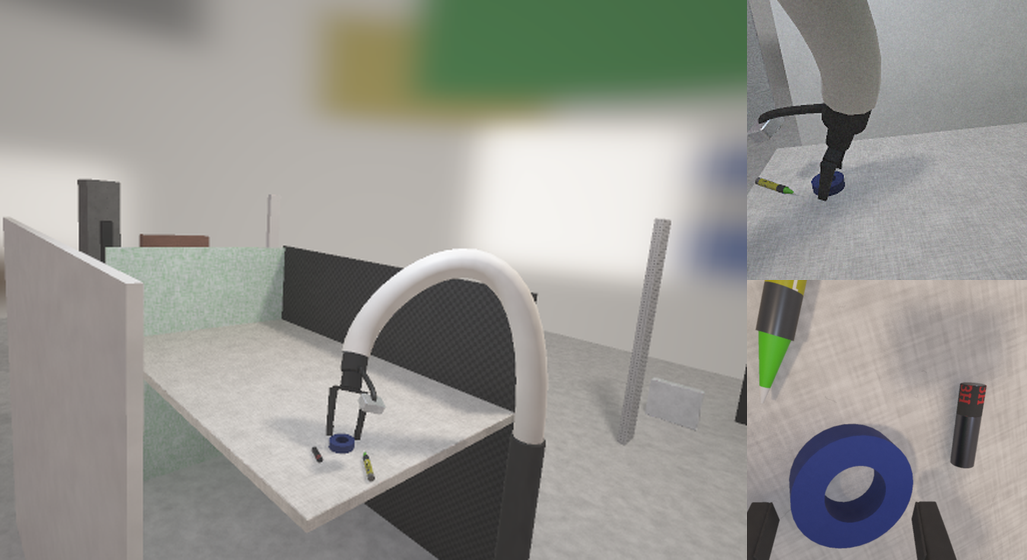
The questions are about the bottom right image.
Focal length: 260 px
[INFO] range to the battery at (968,424) (m): 0.151
[INFO] range to the point at (1014,545) (m): 0.223
[INFO] range to the point at (844,373) (m): 0.129
[INFO] range to the point at (750,312) (m): 0.107
[INFO] range to the point at (883,401) (m): 0.142
